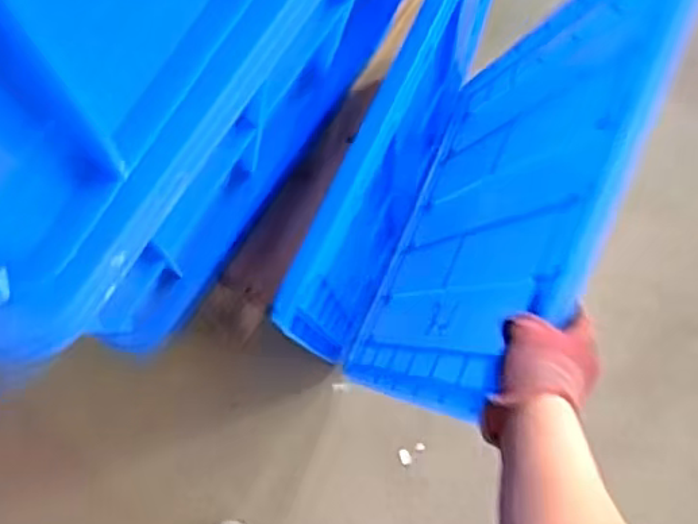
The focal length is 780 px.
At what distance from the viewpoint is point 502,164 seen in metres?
0.933

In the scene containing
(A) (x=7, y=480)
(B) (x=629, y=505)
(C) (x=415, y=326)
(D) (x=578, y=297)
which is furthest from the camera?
(B) (x=629, y=505)

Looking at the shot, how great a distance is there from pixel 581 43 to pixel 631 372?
71.1 centimetres

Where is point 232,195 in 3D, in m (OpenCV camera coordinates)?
(-0.101, -0.057, 0.675)

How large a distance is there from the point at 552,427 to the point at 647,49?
1.176 feet

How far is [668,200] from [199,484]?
0.986m

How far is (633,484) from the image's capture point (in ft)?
4.579

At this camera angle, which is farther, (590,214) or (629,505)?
(629,505)

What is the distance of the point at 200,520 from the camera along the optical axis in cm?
115.6

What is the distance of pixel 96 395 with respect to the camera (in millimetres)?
1177

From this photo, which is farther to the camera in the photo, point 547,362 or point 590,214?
point 590,214

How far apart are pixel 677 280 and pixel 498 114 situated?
608 millimetres

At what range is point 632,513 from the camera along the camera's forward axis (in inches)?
54.49

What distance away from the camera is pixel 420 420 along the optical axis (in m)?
1.231

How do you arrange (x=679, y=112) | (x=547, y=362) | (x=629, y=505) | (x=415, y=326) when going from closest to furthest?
(x=547, y=362), (x=415, y=326), (x=629, y=505), (x=679, y=112)

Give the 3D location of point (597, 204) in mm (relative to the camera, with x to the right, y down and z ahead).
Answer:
(195, -44, 645)

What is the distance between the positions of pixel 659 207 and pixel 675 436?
42.5 centimetres

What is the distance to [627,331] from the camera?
1420mm

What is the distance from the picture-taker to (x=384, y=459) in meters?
1.233

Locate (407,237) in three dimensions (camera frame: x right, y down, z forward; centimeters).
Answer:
(8.4, -3.6, 118.5)

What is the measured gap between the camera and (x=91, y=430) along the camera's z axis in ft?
3.869

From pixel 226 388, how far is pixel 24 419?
0.322 m

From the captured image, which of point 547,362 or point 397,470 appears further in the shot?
point 397,470
